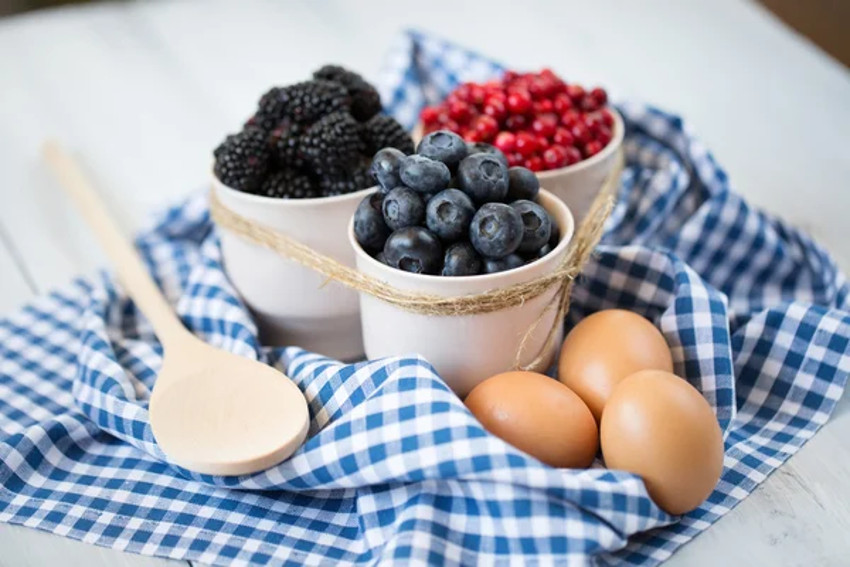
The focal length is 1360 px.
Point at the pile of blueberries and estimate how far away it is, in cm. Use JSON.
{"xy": [454, 210], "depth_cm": 54.5}
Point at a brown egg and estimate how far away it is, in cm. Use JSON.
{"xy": [663, 438], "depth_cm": 50.6}
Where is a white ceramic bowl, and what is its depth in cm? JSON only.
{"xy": [471, 332], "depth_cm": 56.0}
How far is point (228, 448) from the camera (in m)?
0.532
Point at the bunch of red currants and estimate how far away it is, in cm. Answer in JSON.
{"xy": [527, 118], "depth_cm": 65.9}
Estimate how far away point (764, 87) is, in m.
0.847
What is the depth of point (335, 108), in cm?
61.2
